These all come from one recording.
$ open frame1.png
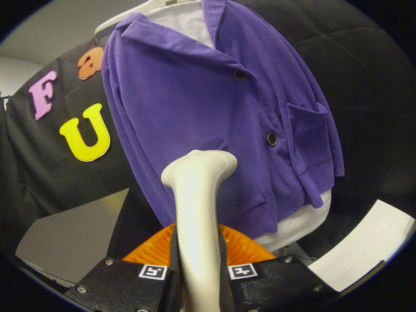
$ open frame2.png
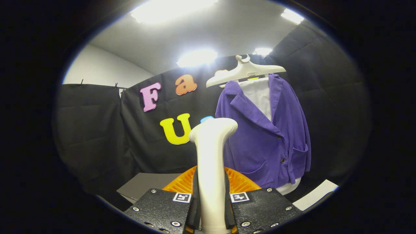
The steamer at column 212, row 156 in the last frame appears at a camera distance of 124 millimetres.
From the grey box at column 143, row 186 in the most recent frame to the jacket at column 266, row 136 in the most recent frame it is 659 millimetres.
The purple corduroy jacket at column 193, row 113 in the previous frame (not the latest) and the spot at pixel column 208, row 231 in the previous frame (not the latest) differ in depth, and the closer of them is the spot at pixel column 208, row 231 in the previous frame (not the latest).
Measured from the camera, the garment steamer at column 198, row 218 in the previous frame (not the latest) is 118 millimetres away.
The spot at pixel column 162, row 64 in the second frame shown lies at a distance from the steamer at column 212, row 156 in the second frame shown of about 3298 millimetres.
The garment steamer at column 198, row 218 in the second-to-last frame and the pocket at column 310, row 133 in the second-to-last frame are 261 millimetres apart.
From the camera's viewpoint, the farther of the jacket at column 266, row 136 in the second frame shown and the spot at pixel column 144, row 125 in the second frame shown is the spot at pixel column 144, row 125 in the second frame shown.
